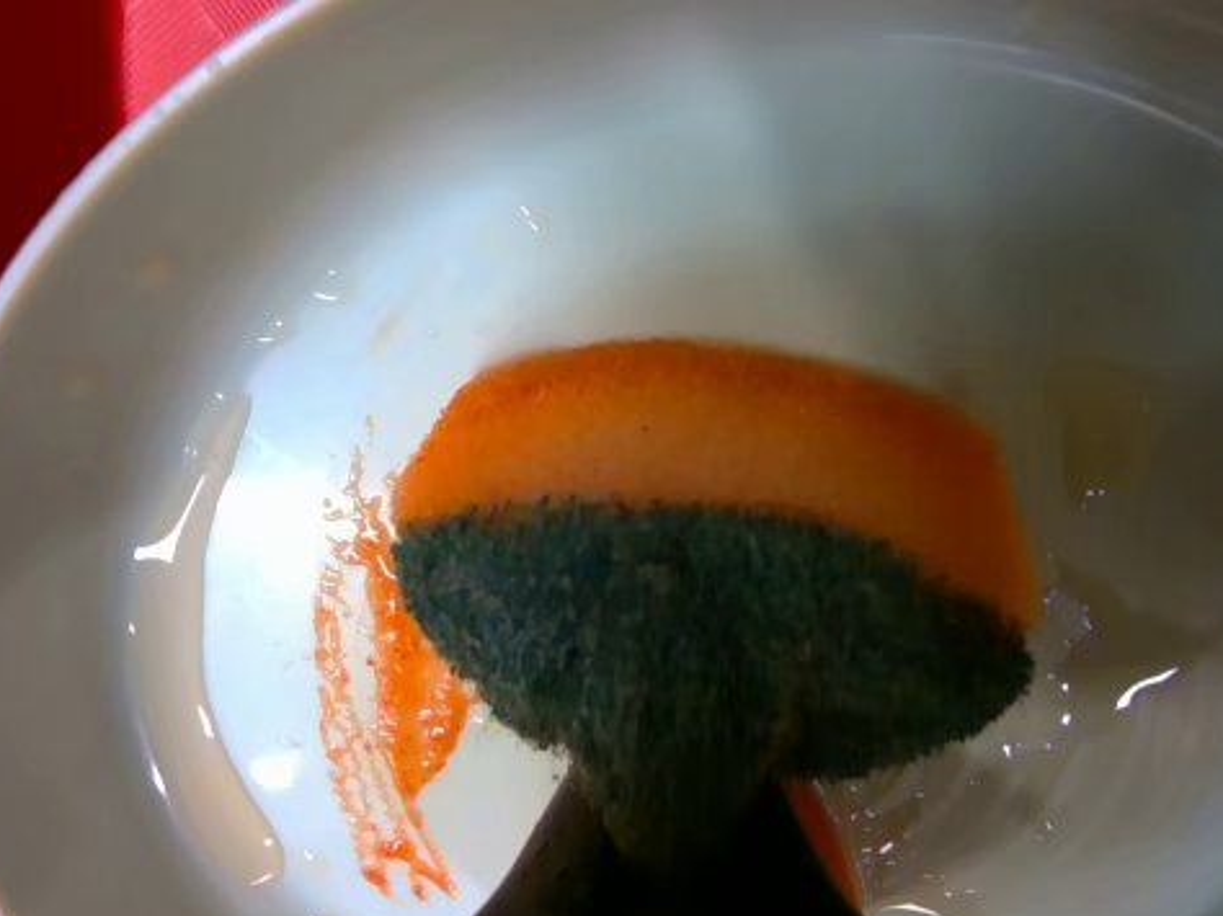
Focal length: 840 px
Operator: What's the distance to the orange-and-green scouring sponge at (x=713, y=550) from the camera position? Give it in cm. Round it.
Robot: Roughly 7 cm.
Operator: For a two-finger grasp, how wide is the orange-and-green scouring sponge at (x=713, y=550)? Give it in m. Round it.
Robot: Approximately 0.06 m.
